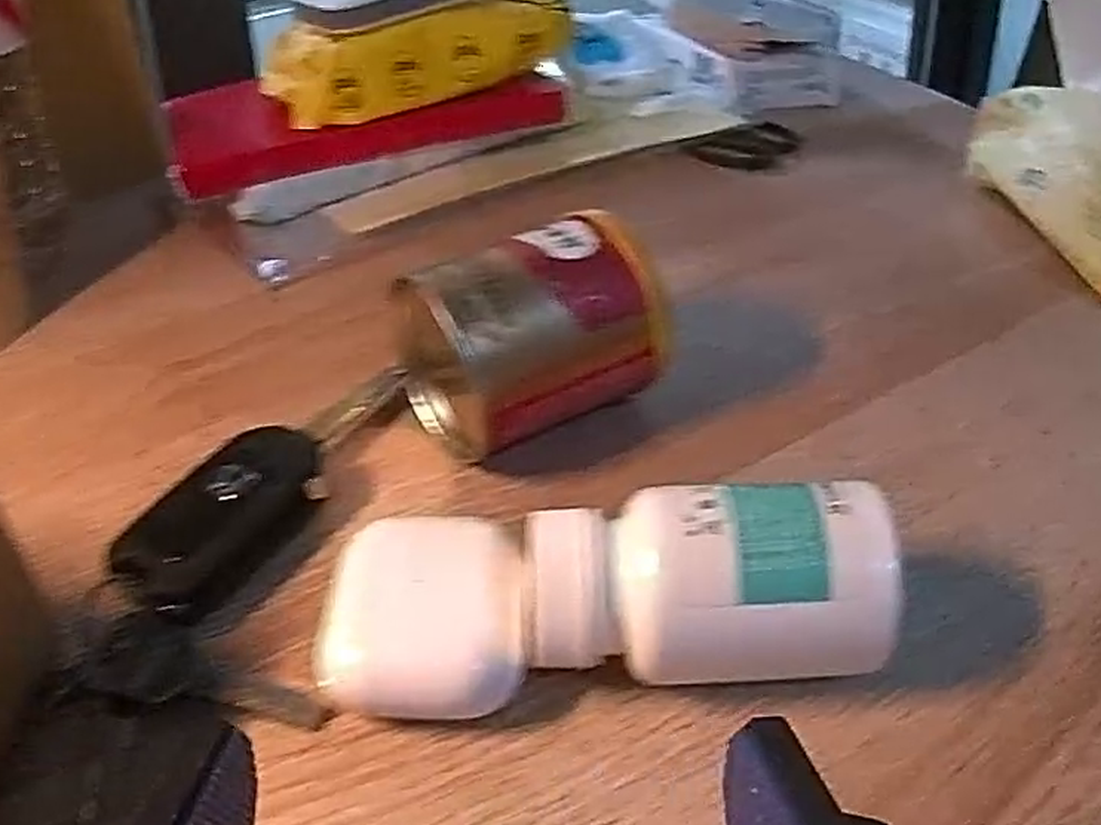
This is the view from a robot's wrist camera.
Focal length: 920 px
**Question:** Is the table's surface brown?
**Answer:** Yes, it is

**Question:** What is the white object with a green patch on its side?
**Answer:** It is a white bottle with a cap, lying on its side.

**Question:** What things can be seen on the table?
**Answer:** Keys, a can, a white bottle, a white case, packages

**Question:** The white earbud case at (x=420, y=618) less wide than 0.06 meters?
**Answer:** yes

